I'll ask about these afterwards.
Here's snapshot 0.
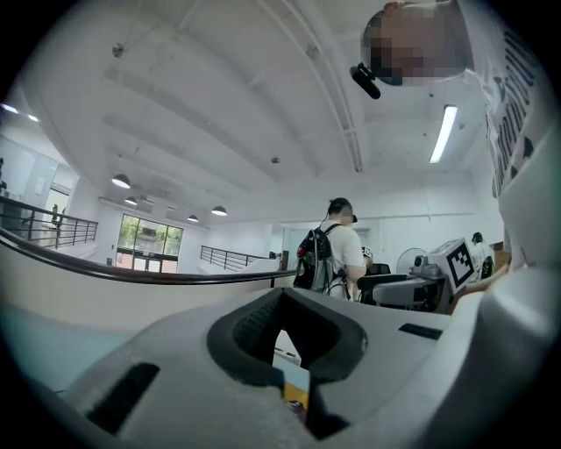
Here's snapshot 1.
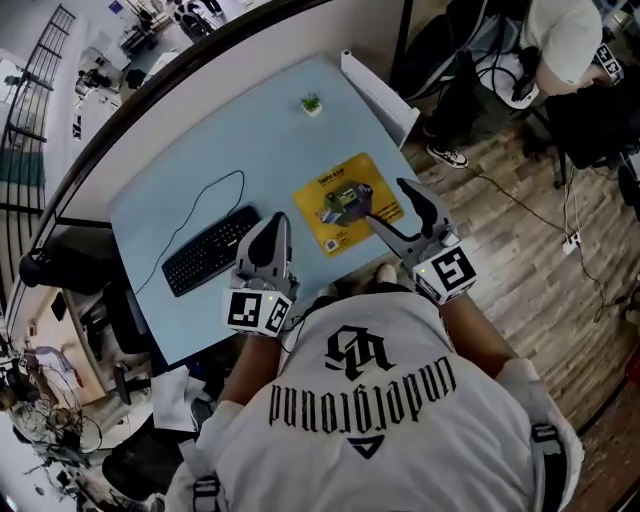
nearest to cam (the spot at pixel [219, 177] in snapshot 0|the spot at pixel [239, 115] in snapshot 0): the spot at pixel [239, 115] in snapshot 0
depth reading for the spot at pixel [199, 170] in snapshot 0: 407 cm
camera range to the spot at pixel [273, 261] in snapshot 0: 358 cm
